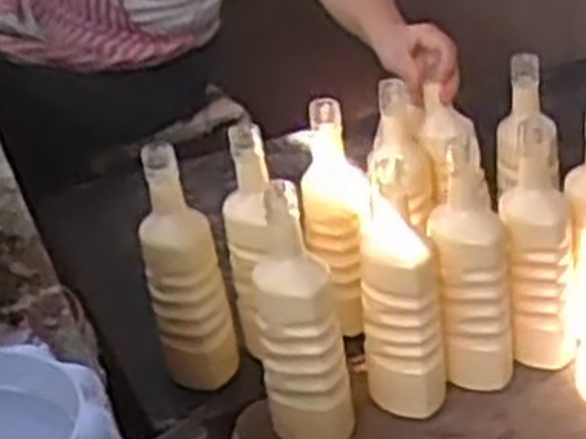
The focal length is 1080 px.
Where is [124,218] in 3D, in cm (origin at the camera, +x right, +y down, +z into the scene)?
(-23.7, 0.0, 163.3)

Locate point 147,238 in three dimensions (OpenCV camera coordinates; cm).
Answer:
(-13.7, 2.0, 109.2)

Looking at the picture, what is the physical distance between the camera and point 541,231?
103.9 cm

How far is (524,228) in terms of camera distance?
40.81 inches

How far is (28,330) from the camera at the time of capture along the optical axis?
78.2 cm

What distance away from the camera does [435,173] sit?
3.953 feet

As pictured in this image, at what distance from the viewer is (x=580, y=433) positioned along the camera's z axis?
3.276 feet

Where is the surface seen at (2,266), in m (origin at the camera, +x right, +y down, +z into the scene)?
(-0.217, 0.037, 0.875)

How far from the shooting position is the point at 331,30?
1.58m

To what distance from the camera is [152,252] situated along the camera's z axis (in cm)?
109.5

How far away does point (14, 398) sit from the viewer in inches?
21.52

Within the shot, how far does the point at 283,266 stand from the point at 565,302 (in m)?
0.31

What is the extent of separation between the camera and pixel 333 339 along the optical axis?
38.70 inches
